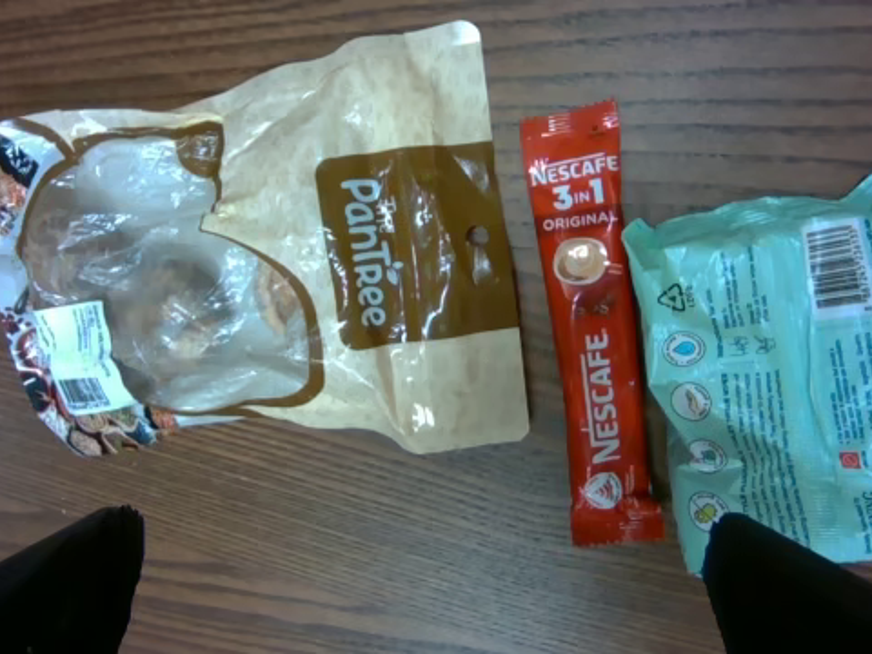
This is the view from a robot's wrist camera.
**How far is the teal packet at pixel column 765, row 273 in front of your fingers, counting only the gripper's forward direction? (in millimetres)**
101 mm

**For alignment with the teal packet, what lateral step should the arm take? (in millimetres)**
104 mm right

